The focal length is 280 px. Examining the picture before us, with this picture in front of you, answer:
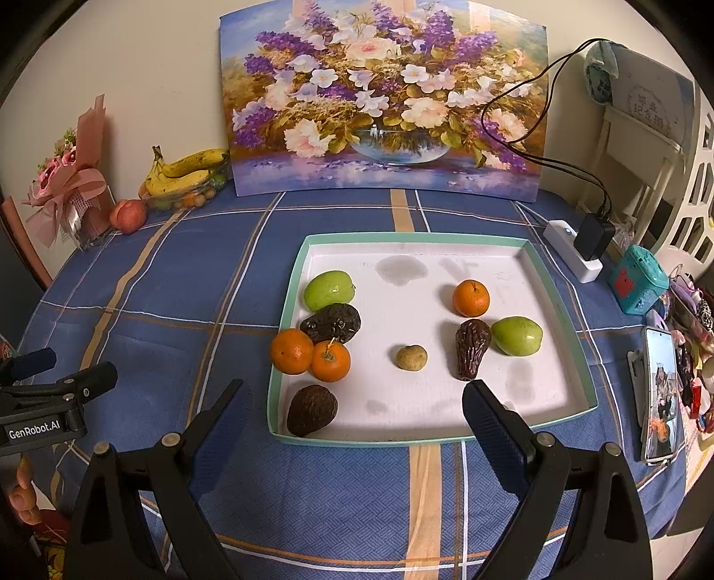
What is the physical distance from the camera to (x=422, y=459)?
0.615ft

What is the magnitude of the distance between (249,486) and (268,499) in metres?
0.02

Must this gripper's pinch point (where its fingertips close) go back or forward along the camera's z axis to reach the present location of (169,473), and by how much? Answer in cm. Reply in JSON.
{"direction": "back", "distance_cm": 7.9}

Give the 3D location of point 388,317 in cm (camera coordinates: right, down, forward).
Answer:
(3.3, 1.1, 27.2)

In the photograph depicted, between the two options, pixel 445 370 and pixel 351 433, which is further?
pixel 445 370

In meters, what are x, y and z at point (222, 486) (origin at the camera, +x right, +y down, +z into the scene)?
(-0.109, 0.149, 0.171)

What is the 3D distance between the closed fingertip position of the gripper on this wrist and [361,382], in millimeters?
106

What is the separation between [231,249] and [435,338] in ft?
0.97

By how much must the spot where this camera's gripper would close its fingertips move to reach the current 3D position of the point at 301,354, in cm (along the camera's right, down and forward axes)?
(-4.1, 0.0, 7.3)

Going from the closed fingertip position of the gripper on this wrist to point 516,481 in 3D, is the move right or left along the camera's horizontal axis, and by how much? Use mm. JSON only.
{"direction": "right", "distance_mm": 46}

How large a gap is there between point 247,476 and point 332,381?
0.361ft

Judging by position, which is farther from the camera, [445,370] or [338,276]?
[338,276]

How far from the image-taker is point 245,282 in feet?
1.03

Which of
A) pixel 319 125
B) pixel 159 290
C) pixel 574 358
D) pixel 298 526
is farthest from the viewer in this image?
pixel 319 125

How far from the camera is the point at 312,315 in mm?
277

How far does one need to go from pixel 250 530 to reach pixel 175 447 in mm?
162

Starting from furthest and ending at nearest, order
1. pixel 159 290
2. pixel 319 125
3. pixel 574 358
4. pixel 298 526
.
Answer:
pixel 319 125 → pixel 159 290 → pixel 574 358 → pixel 298 526

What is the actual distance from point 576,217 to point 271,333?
2.022ft

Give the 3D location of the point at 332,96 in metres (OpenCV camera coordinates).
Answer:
(-0.037, -0.342, 0.350)

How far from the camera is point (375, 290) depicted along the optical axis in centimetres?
29.4

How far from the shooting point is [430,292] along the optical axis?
0.29 m

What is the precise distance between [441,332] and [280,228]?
266 mm

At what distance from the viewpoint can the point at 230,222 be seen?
40.2 cm

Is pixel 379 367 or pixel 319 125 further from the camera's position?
pixel 319 125

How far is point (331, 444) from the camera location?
0.18m

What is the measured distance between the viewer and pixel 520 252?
315mm

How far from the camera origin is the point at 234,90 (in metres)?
0.33
